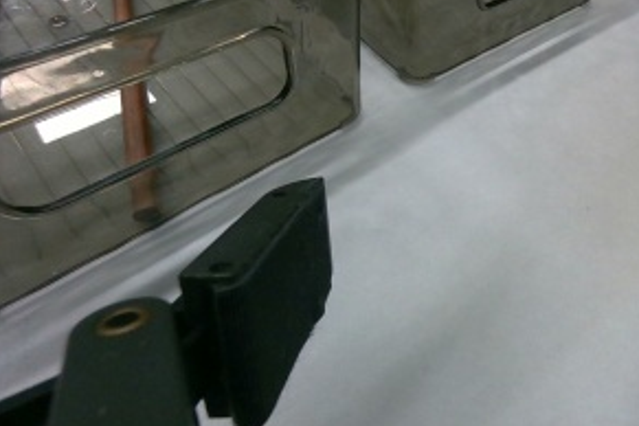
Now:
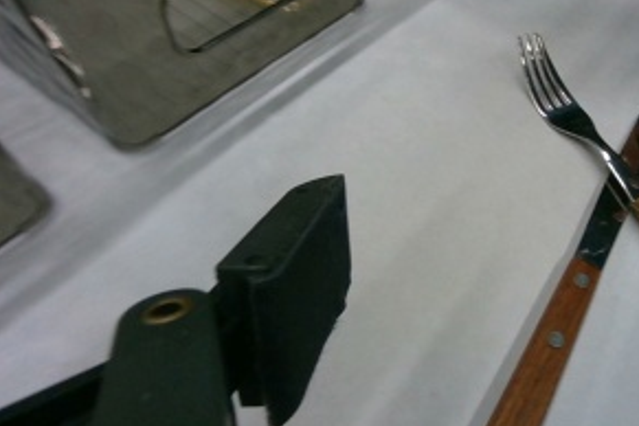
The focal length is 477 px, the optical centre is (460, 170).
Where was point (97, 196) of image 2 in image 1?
[390, 112]
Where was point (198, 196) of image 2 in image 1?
[467, 126]
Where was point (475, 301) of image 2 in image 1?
out of view
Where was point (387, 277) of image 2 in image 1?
[633, 222]
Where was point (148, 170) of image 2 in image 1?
[426, 99]
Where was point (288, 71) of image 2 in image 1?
[531, 44]
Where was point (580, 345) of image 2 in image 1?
out of view
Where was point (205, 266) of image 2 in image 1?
[478, 181]
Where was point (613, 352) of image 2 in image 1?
out of view
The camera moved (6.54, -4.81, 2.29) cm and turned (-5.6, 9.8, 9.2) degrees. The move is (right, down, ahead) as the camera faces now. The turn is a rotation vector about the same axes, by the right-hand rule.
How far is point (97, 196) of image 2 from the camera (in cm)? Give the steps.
Match in image 1: (390, 112)
Lens distortion: small
Without the rotation = (390, 112) rotated by (5.6, -9.8, -9.2) degrees = (289, 80)
Disparity in x = 289 - 97 = 192 px
Pixels from centre = 289 - 460 = -171 px
Depth = (focal length · move right - pixels from centre · move ahead) / disparity = (477 · 6.54 - (-171) · 2.29) / 192 = (3119.58 - (-391.59)) / 192 = 3511.17 / 192 = 18.3 cm
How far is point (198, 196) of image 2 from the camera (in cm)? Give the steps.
Match in image 1: (467, 126)
Lens distortion: small
Without the rotation = (467, 126) rotated by (5.6, -9.8, -9.2) degrees = (373, 84)
Disparity in x = 373 - 198 = 175 px
Pixels from centre = 373 - 460 = -87 px
Depth = (focal length · move right - pixels from centre · move ahead) / disparity = (477 · 6.54 - (-87) · 2.29) / 175 = (3119.58 - (-199.23)) / 175 = 3318.81 / 175 = 19.0 cm
